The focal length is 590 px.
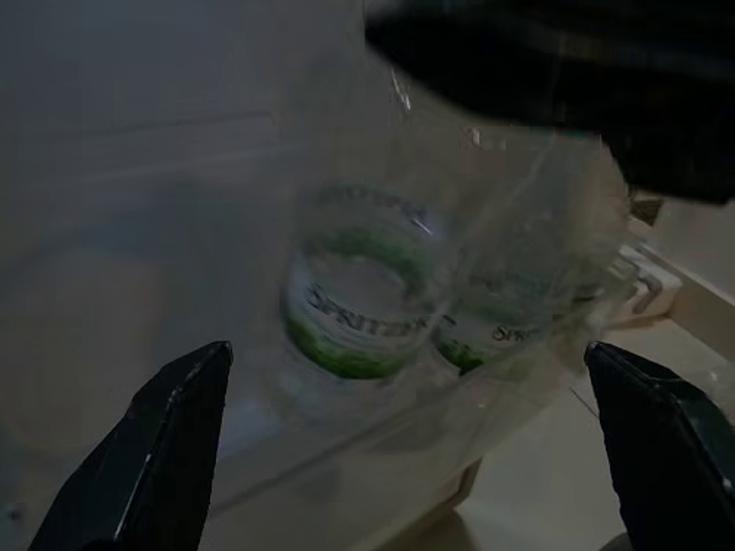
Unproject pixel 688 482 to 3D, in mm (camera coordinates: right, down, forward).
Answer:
(42, 27, 75)

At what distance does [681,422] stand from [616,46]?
6.1 centimetres

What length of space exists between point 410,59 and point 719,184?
73 millimetres

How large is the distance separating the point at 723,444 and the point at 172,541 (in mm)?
73

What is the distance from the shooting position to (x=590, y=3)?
9.7 centimetres

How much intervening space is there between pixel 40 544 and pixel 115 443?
0.016 meters

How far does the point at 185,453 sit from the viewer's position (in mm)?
83

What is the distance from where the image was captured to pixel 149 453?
0.073 metres

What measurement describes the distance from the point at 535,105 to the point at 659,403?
0.056 m

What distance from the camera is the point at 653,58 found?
99mm

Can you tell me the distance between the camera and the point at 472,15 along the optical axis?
0.315 feet

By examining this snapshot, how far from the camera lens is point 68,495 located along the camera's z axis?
2.76 inches

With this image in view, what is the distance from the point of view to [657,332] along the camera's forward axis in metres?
0.904

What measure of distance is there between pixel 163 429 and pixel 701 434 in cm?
7.1

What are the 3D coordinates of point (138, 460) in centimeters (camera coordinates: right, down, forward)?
(-2.8, 2.3, 7.2)

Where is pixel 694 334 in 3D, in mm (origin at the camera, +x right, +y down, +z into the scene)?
(519, 93, 928)

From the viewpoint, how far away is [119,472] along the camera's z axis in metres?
0.071

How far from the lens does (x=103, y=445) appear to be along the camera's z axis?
8.0cm
